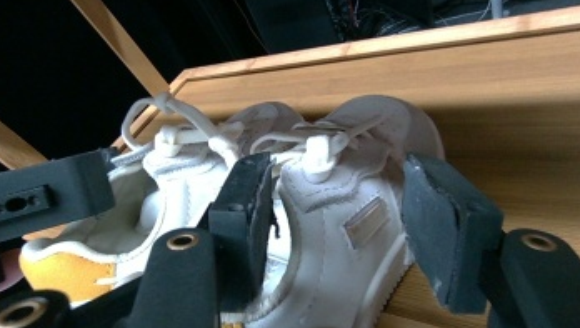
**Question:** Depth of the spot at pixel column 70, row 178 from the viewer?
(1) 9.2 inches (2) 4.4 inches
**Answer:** 2

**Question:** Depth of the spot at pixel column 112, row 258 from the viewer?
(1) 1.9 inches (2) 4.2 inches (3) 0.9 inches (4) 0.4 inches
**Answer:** 2

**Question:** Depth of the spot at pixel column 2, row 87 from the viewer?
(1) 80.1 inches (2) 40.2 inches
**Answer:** 2

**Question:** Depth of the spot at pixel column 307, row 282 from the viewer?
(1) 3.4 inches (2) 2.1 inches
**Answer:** 1

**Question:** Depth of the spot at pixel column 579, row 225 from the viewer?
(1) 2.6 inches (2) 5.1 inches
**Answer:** 2

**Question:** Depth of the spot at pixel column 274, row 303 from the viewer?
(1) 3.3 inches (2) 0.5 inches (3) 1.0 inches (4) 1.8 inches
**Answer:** 1

